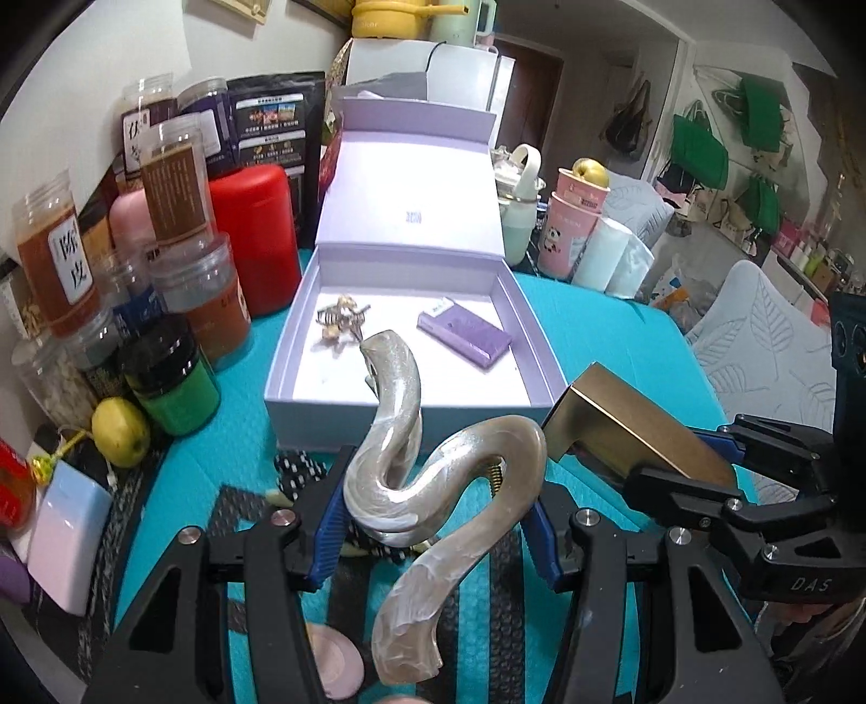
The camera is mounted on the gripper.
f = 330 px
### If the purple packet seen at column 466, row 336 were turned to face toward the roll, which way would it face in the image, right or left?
right

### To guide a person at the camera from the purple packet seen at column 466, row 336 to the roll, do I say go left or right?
right

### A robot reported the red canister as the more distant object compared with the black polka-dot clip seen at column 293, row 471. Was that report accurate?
yes

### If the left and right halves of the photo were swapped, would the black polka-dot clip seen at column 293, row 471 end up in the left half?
no

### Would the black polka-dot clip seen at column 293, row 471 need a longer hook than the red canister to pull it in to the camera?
no

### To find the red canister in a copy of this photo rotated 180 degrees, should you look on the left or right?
right

